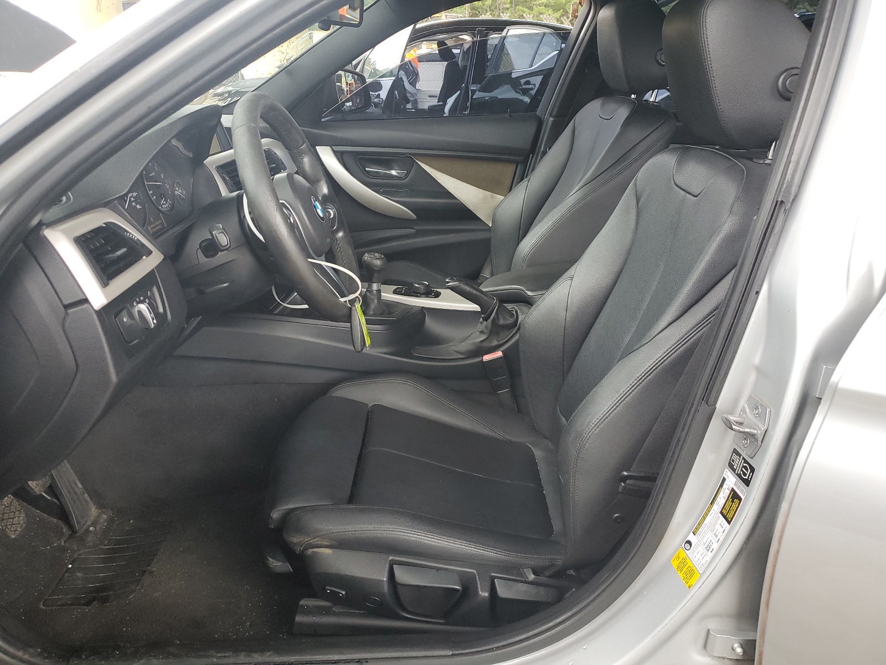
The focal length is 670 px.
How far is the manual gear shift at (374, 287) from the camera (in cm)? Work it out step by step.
Endpoints: (374, 252), (375, 316)
Physical size ≈ 13.7 cm
Size in pixels = √((375 − 374)² + (316 − 252)²) = 64 px
Depth = focal length × physical size ÷ size in pixels = 670 × 13.7 ÷ 64 = 143.4 cm
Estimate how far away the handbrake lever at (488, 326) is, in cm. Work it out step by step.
Endpoints: (470, 281), (432, 358)
Physical size ≈ 18.0 cm
Size in pixels = √((470 − 432)² + (358 − 281)²) = 86 px
Depth = focal length × physical size ÷ size in pixels = 670 × 18.0 ÷ 86 = 140.2 cm
